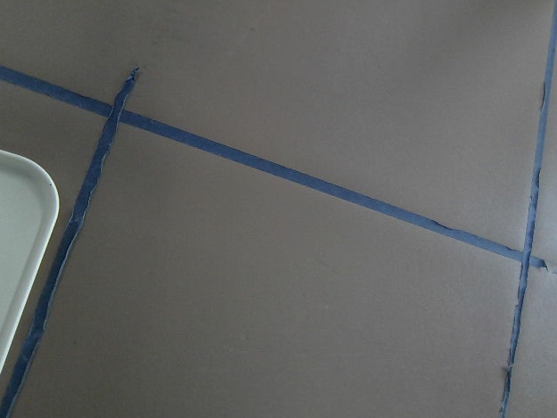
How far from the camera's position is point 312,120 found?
0.36 m

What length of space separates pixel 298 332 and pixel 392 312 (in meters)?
0.09

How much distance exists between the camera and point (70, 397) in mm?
279

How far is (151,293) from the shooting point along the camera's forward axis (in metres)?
0.30

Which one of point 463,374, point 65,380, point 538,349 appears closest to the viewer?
point 65,380

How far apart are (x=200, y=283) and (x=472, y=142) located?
0.971ft

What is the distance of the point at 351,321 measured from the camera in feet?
1.14

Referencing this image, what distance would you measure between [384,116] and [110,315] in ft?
0.93

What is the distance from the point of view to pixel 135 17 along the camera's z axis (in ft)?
1.07

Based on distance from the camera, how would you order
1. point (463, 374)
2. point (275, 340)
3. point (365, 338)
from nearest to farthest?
point (275, 340)
point (365, 338)
point (463, 374)

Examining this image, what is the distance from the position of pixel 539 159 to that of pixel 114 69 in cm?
42.0

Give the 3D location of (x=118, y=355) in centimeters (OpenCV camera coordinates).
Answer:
(-11.3, 10.3, 29.2)

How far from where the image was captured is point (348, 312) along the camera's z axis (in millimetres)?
349

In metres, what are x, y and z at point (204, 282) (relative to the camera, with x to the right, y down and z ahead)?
(-0.056, 0.057, 0.316)

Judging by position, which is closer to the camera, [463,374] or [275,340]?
[275,340]

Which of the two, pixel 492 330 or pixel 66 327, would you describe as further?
pixel 492 330

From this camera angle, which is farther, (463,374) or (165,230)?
(463,374)

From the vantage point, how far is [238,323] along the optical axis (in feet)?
1.05

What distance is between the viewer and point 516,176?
1.388ft

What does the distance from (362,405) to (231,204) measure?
7.81 inches

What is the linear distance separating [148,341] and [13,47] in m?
0.23

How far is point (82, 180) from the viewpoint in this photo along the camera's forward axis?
299 millimetres

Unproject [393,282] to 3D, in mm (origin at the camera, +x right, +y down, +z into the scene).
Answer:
(101, 65, 365)
